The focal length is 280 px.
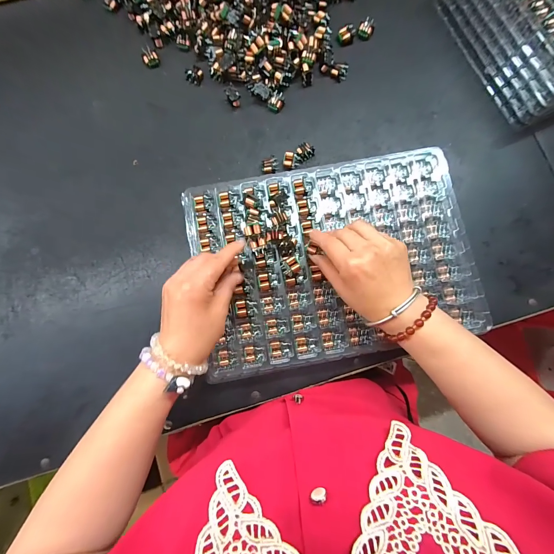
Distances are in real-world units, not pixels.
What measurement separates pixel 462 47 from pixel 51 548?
734 mm

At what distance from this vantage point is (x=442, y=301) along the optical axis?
34.1 centimetres

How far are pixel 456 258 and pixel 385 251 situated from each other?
0.497ft

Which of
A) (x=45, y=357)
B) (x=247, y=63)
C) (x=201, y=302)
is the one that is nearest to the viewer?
(x=201, y=302)

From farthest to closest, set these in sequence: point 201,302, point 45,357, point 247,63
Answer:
point 247,63
point 45,357
point 201,302

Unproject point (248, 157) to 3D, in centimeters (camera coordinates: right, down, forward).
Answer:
(-4.1, -16.8, 39.2)

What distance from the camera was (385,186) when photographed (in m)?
0.367

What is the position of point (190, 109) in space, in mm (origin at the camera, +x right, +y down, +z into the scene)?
(-127, -246, 409)

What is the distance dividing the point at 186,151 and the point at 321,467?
403 millimetres

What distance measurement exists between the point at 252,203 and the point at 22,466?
1.354 ft

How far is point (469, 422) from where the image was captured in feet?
0.908

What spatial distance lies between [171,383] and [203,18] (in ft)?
1.604

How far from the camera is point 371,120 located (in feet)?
1.315

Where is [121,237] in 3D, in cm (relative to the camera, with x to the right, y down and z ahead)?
(-21.0, -5.4, 37.7)

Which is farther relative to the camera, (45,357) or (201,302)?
(45,357)

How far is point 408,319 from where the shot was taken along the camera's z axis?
0.889 ft

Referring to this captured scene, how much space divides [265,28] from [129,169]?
271mm

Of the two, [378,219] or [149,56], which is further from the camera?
[149,56]

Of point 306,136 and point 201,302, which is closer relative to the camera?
point 201,302

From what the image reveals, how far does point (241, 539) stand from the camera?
16.2 centimetres

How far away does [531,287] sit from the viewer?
0.361 m

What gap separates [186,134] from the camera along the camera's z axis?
401 millimetres

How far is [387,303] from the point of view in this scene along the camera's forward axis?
0.264 meters
